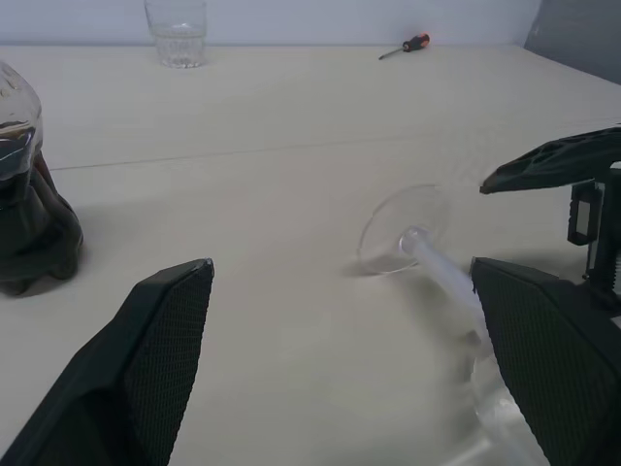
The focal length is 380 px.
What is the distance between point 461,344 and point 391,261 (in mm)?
71

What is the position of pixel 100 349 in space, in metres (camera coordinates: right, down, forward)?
(-0.034, 0.018, 0.061)

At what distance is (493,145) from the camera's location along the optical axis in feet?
1.441

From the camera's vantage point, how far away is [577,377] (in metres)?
0.064

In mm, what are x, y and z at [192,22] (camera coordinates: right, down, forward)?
(-163, -296, 522)

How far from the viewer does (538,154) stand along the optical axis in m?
0.190

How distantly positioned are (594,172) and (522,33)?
866mm

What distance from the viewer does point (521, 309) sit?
0.263 ft

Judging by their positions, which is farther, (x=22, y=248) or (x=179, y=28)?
(x=179, y=28)

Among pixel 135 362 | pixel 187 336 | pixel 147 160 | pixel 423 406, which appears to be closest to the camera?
pixel 135 362

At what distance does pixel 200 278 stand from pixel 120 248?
18.8cm

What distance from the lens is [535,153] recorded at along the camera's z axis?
0.194m

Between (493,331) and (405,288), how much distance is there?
159 millimetres

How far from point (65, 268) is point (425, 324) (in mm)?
217

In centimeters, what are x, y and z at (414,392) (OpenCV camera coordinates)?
(5.3, 8.0, 19.6)

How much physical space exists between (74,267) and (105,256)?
20 millimetres

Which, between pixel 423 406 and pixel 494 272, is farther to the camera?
pixel 423 406

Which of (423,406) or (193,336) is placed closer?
(193,336)

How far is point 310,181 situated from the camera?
1.111 ft

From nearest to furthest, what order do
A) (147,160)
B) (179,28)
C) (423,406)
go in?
(423,406) → (147,160) → (179,28)

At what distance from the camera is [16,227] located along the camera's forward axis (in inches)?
7.56

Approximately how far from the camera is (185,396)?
8.1 centimetres

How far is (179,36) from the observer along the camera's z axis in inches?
20.43
